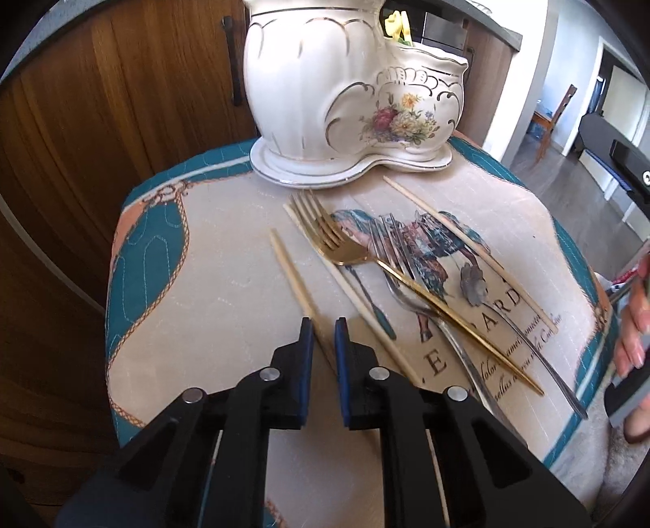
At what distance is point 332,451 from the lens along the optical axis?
0.09 m

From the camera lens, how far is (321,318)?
0.13m

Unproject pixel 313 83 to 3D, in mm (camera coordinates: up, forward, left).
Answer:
(96, 106, 4)

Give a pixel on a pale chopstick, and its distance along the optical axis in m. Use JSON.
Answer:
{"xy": [291, 276], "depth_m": 0.146}

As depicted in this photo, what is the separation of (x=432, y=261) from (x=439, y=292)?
0.91 inches

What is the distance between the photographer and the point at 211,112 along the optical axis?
0.990 ft

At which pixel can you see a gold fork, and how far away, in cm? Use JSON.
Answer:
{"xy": [345, 250], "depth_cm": 15.6}

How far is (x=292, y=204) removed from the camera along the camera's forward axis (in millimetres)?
179

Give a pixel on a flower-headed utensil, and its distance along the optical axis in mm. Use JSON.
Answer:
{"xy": [473, 284], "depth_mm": 145}

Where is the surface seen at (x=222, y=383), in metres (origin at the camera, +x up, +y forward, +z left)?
(-0.059, 0.110, 0.050)

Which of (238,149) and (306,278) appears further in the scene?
(238,149)

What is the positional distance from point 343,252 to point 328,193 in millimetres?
57

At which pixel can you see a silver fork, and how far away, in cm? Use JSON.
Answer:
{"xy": [400, 264], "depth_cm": 15.3}

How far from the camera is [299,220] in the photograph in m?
0.17

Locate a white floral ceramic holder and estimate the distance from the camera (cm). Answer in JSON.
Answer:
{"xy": [349, 98], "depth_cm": 11.6}

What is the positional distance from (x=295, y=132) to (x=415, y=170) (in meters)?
0.11

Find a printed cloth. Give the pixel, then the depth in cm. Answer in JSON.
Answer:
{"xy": [211, 276], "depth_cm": 14.4}

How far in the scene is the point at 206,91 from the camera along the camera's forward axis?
271 millimetres

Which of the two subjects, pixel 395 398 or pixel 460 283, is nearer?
pixel 395 398

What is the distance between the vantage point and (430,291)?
143mm

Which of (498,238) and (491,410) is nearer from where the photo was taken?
(491,410)

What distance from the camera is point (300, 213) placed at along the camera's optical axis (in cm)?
17.4

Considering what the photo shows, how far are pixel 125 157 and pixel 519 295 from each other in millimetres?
490
